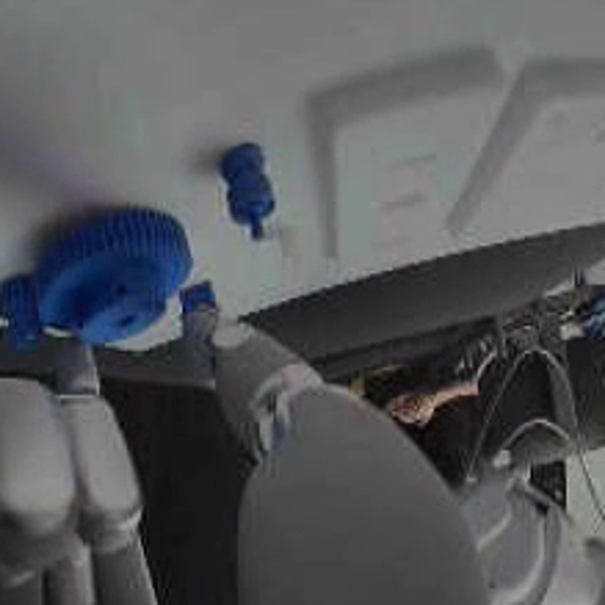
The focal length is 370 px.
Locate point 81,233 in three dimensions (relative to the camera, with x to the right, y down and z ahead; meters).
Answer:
(-0.068, -0.021, 0.105)

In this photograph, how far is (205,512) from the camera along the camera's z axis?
1135 mm

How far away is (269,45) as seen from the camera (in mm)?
80

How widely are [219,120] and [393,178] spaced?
0.064 meters

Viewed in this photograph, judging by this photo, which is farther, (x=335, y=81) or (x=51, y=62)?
(x=335, y=81)

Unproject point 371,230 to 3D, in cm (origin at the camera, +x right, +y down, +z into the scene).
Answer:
(3.1, -2.6, 17.3)

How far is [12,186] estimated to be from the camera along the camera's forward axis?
0.080 metres

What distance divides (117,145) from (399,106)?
73 millimetres

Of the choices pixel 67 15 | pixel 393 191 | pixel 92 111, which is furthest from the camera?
pixel 393 191

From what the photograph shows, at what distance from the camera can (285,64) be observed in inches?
3.38

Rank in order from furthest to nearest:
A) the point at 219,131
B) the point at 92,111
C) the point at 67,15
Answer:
the point at 219,131 > the point at 92,111 > the point at 67,15

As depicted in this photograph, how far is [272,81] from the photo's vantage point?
0.090 m

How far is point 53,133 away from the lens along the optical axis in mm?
74

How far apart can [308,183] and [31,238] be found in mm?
97

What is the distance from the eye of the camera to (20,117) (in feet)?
0.213

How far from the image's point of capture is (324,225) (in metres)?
0.172

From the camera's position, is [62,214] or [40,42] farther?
[62,214]

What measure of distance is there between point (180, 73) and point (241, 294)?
0.154m

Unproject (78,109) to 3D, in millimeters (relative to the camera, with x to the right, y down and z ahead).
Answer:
(-46, -38, 72)

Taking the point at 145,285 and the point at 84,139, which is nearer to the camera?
the point at 84,139

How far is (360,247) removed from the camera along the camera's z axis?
189 mm

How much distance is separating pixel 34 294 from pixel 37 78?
3.19 inches

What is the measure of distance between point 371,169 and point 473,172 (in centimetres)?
5.2
